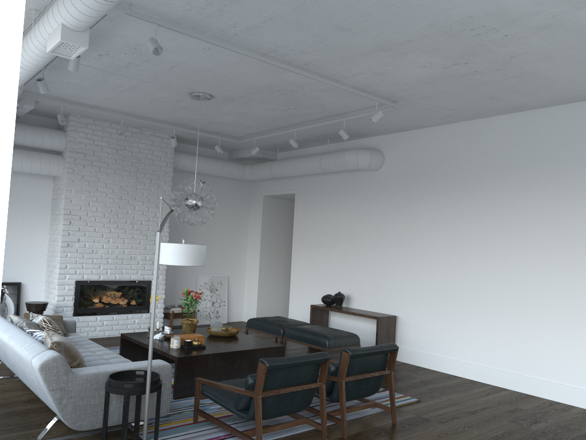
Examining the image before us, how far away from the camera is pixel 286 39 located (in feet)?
14.0

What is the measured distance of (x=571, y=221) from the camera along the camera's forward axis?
17.9 feet

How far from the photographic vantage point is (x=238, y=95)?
5.94m

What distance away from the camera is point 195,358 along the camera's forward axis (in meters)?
4.88

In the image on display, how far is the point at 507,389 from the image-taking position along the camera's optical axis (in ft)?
19.0

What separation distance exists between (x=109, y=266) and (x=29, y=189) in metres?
1.60

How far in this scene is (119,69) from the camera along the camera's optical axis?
5.26 meters

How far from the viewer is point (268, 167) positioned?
29.3ft

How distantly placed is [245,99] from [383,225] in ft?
9.05

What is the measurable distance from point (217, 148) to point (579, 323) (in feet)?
17.9

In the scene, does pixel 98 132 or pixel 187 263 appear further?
pixel 98 132

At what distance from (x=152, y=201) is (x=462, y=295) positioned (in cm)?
482

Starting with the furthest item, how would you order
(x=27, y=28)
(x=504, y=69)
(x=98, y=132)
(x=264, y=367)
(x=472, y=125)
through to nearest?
(x=98, y=132)
(x=472, y=125)
(x=504, y=69)
(x=27, y=28)
(x=264, y=367)

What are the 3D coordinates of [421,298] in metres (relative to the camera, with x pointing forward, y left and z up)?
(6.82, -1.73, -1.05)

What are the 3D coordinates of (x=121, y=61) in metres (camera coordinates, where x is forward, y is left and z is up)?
(5.01, 1.70, 1.56)

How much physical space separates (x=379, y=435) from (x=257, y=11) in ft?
11.4

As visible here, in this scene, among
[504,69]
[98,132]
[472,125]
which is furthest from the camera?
[98,132]

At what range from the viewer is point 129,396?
335 centimetres

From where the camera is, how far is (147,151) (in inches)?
315

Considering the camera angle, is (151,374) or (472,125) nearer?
(151,374)

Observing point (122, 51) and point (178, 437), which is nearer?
point (178, 437)

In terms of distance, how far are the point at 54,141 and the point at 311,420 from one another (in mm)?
5476

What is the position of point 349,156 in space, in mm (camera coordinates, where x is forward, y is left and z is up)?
(7466, -829, 939)
